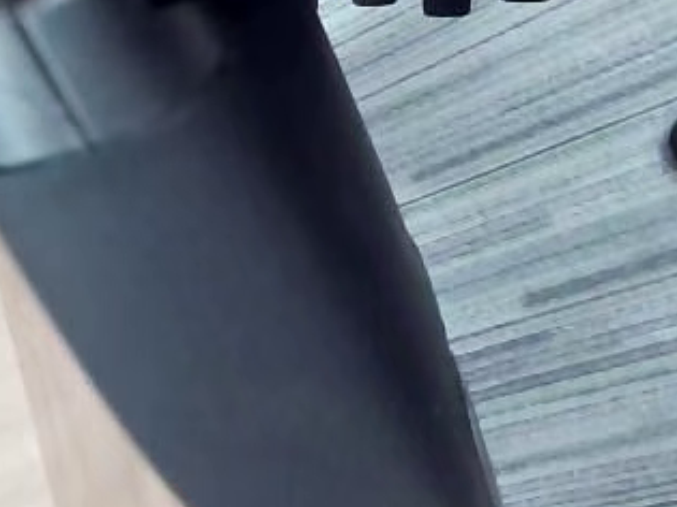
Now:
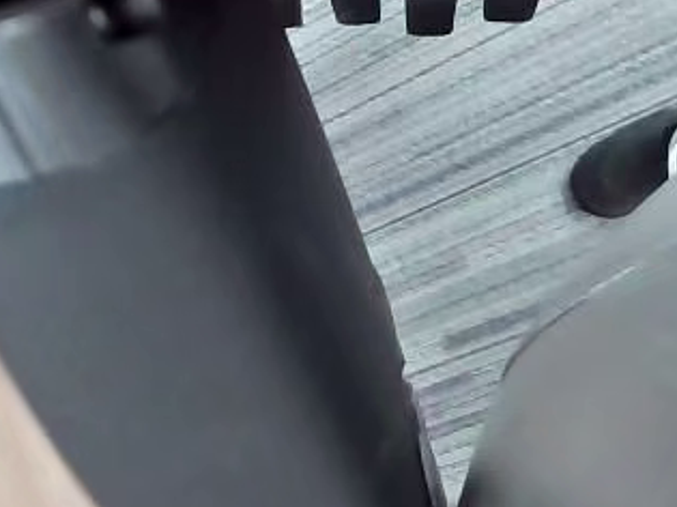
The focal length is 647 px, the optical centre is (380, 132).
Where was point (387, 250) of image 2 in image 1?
[470, 205]
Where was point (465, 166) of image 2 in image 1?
[556, 122]
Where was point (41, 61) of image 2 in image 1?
moved
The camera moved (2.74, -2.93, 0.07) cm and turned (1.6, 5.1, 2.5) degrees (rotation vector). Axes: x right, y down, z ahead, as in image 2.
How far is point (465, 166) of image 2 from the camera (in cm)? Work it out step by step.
Match in image 1: (556, 122)
Lens distortion: small
Without the rotation = (556, 122) rotated by (-1.6, -5.1, -2.5) degrees = (495, 134)
Parallax in y = 134 − 166 = -32 px
Pixels from centre = 134 − 132 = 2 px
Depth = (focal length × move down − pixels from centre × move ahead) / parallax = (647 × (-2.93) − 2 × 0.07) / (-32) = (-1895.71 − 0.14) / (-32) = -1895.85 / (-32) = 59.2 cm
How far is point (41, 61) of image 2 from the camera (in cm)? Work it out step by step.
Match in image 1: it moved, so can't triangulate
Depth ≈ 4.3 cm
